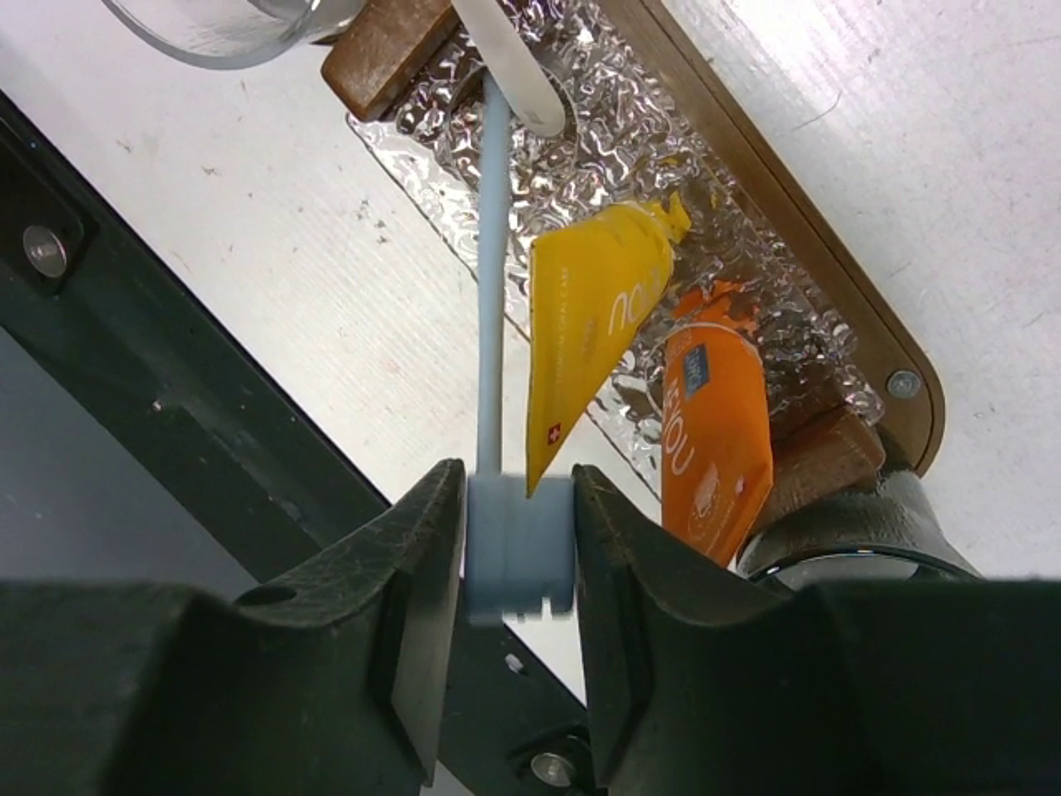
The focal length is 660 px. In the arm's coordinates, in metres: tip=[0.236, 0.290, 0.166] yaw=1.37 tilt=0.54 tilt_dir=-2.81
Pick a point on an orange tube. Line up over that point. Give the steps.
Orange tube: at (717, 415)
Spot straight below the gripper: (514, 477)
Offset right in the image ≈ 0.043 m
Offset up in the image ≈ 0.014 m
Image right, in the arm's axes = (cos(yaw), sin(yaw)) = (cos(1.37), sin(1.37)) = (0.199, 0.980)
Image up, in the arm's axes = (-sin(yaw), cos(yaw)) = (-0.980, 0.199)
Move = offset right · image right + offset up · image up = 0.043 · (0.199, 0.980) + 0.014 · (-0.980, 0.199) = (-0.005, 0.045) m
Target = tip + move = (0.236, 0.290) + (-0.005, 0.045) = (0.231, 0.335) m
Distance to move = √((-0.005)² + 0.045²) = 0.045 m
Already lined up (within 0.02 m)? 0.045 ≥ 0.02, so no
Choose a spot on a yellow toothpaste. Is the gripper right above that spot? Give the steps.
Yellow toothpaste: at (602, 269)
Spot straight below the gripper: (514, 477)
Offset right in the image ≈ 0.018 m
Offset up in the image ≈ 0.049 m
Image right, in the arm's axes = (cos(yaw), sin(yaw)) = (cos(1.37), sin(1.37)) = (0.199, 0.980)
Image up, in the arm's axes = (-sin(yaw), cos(yaw)) = (-0.980, 0.199)
Move = offset right · image right + offset up · image up = 0.018 · (0.199, 0.980) + 0.049 · (-0.980, 0.199) = (-0.044, 0.027) m
Target = tip + move = (0.236, 0.290) + (-0.044, 0.027) = (0.192, 0.317) m
Distance to move = √((-0.044)² + 0.027²) = 0.052 m
Lined up (within 0.02 m)? 0.052 ≥ 0.02, so no
